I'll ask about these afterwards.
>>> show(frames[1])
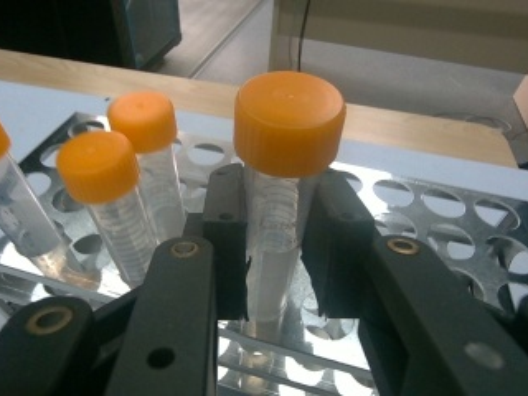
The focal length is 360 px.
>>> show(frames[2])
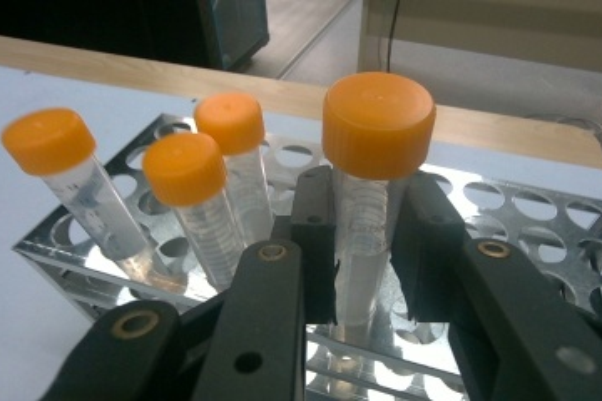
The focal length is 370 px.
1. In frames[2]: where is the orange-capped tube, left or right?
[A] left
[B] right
A
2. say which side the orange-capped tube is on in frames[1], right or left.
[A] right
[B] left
B
